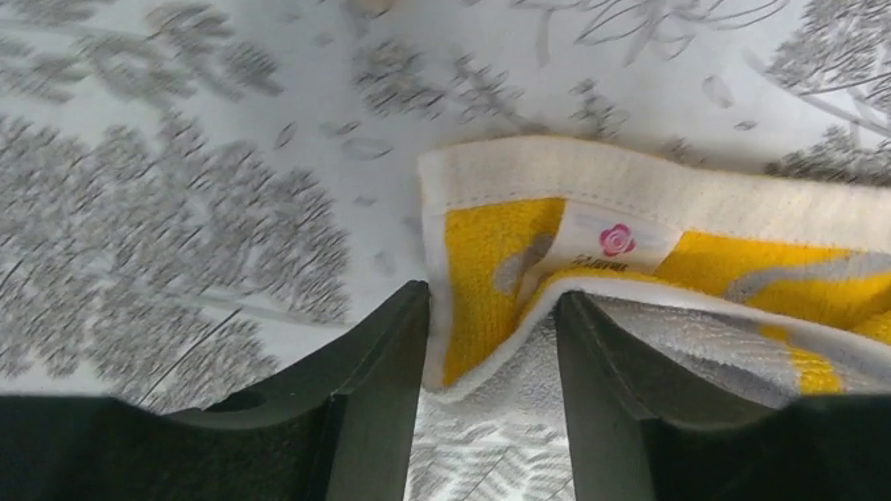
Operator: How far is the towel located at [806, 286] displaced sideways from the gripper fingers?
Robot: 3.2 inches right or so.
